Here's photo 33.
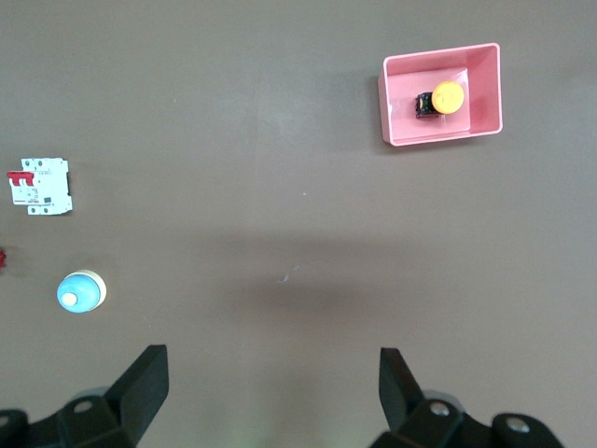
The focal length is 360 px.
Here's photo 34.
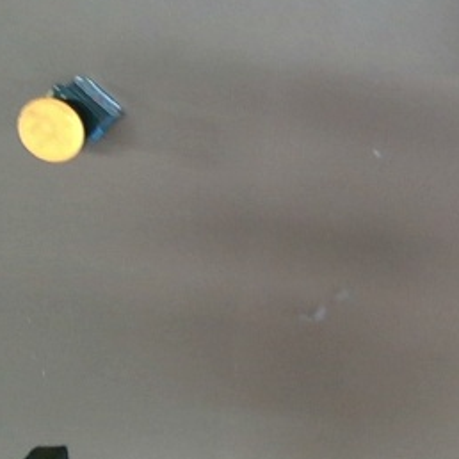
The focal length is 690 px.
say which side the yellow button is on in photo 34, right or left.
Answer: left
